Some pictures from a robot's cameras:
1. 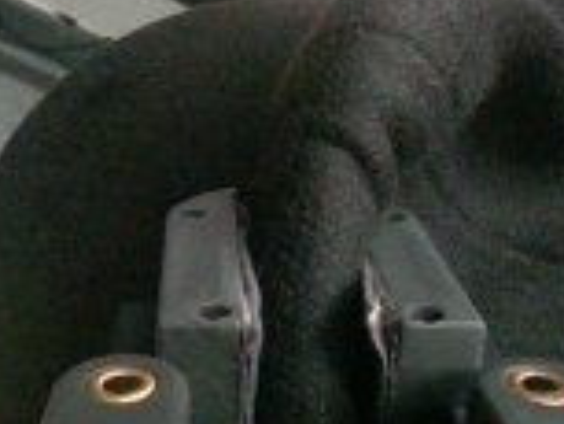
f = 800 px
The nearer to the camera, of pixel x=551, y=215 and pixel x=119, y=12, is pixel x=551, y=215.
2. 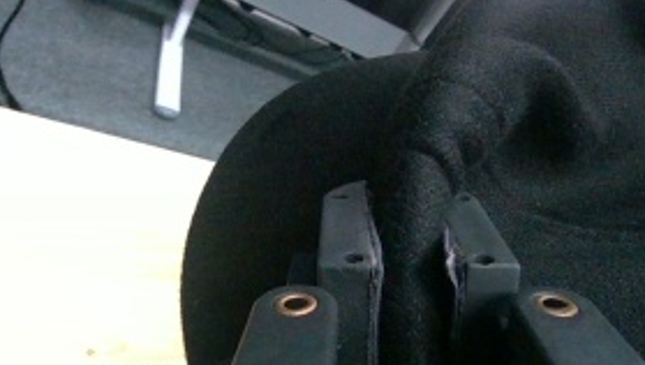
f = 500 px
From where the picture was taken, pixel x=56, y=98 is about 125.9cm away.
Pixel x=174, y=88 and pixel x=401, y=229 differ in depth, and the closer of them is pixel x=401, y=229.
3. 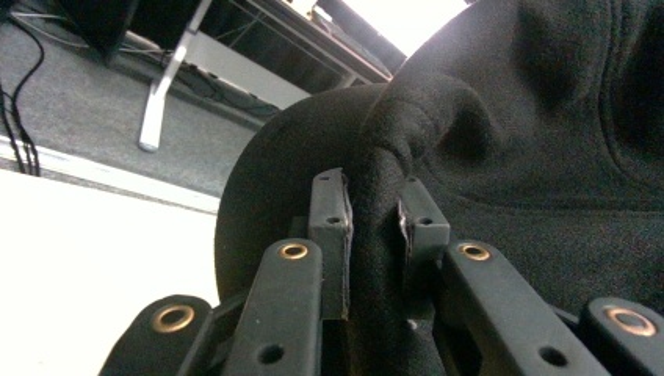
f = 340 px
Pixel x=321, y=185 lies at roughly 9.7cm from the camera.
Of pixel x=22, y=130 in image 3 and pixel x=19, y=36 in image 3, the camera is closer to pixel x=22, y=130 in image 3.
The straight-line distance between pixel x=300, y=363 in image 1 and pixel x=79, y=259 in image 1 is 5.8cm.
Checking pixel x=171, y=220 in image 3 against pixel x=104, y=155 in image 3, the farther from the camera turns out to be pixel x=104, y=155 in image 3.
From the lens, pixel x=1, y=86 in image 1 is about 176.0cm away.
